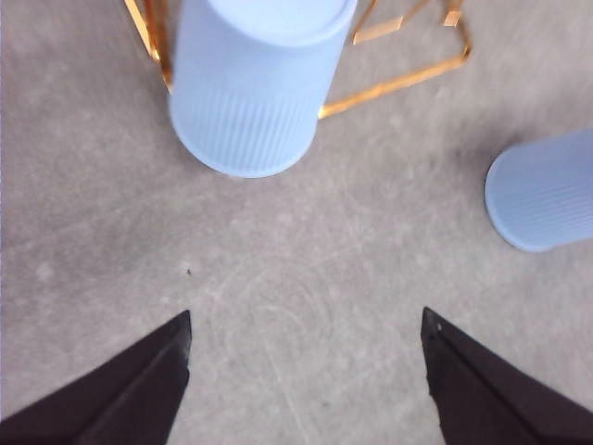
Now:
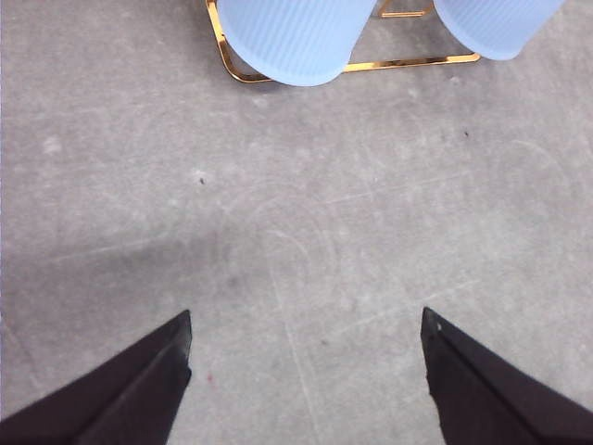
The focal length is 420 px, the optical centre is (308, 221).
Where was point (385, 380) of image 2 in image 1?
[387, 427]
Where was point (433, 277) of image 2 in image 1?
hidden
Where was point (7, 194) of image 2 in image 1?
[16, 327]
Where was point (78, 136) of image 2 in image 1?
[66, 256]
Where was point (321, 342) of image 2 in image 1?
[322, 404]
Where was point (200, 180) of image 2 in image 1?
[187, 271]
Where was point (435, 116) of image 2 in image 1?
[421, 143]
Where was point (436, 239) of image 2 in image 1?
[430, 277]
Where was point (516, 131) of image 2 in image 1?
[514, 136]
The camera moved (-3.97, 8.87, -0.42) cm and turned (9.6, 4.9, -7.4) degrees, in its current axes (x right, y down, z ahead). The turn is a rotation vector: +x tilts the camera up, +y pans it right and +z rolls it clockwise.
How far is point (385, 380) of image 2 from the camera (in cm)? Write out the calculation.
Match in image 1: (387, 427)
Lens distortion: small
Without the rotation = (387, 427) rotated by (-9.6, -4.9, 7.4) degrees = (322, 527)
Disparity in y = 527 - 380 = 147 px
Pixels from centre = 527 - 221 = 306 px
Depth = (focal length · move down - pixels from centre · move ahead) / disparity = (420 · 8.87 - 306 · (-0.42)) / 147 = (3725.4 - (-128.52)) / 147 = 3853.92 / 147 = 26.2 cm
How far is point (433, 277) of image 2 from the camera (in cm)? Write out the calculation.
Match in image 1: hidden, so can't triangulate
Depth by eye ≈ 29.7 cm
